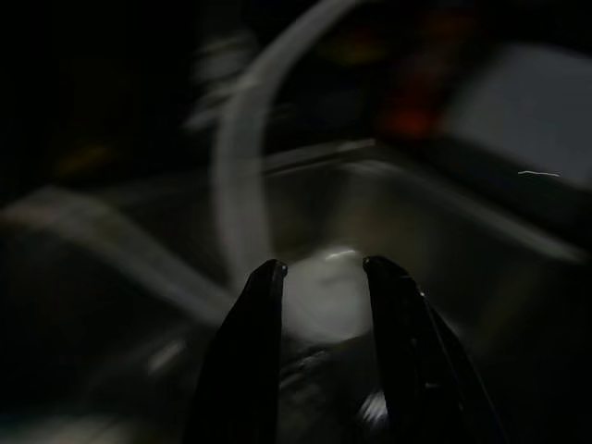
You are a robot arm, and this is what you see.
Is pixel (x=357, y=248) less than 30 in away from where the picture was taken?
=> Yep.
